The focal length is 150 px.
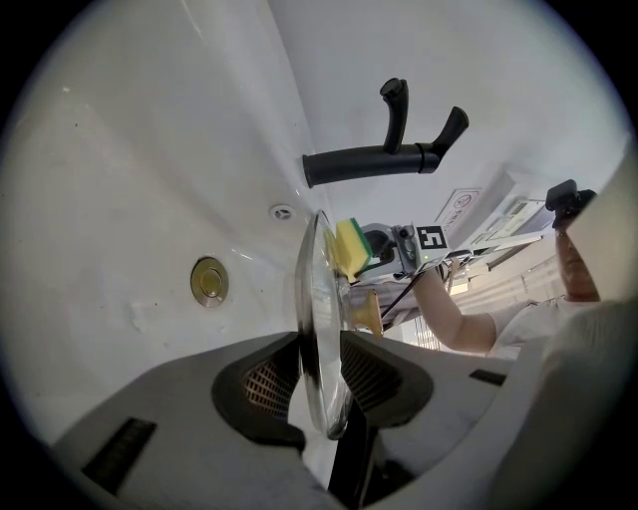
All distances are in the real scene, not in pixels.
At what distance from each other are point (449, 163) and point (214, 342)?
54.5 cm

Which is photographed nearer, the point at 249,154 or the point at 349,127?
the point at 249,154

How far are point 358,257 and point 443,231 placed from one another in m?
0.195

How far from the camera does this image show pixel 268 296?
10.81 inches

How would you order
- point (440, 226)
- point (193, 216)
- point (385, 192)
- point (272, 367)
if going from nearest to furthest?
1. point (272, 367)
2. point (193, 216)
3. point (440, 226)
4. point (385, 192)

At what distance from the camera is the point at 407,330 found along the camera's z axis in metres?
3.745

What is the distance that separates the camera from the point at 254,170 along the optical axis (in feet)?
0.394

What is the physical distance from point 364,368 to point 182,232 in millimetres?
198

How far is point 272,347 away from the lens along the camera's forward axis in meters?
0.071

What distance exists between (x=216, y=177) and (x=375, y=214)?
1.267 ft

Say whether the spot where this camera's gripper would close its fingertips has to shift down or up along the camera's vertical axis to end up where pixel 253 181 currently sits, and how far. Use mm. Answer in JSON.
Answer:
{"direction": "up", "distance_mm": 125}

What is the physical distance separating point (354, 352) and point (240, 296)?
0.189 m

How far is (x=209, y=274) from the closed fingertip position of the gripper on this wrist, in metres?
0.154

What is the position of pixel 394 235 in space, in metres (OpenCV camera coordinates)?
(0.152, -0.043, 0.288)

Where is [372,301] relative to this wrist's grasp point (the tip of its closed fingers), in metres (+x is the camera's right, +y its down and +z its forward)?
(0.071, 0.014, 0.105)

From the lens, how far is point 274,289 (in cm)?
29.3

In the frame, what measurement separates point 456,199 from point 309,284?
533 mm

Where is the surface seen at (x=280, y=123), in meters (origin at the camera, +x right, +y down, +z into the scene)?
(-0.036, -0.124, 0.111)

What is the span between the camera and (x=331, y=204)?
35.0 centimetres

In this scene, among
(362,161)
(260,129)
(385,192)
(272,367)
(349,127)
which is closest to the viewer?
(272,367)

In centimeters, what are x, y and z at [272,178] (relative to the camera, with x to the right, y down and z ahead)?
(-4.5, -7.5, 13.3)

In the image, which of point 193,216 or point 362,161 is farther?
point 362,161

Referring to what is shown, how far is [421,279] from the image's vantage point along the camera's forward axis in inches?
12.61

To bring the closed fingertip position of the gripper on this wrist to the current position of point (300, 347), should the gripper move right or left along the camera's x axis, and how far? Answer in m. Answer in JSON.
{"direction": "left", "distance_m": 0.020}

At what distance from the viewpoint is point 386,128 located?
0.195 m

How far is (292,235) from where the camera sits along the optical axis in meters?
0.218

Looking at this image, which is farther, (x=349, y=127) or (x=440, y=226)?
(x=440, y=226)
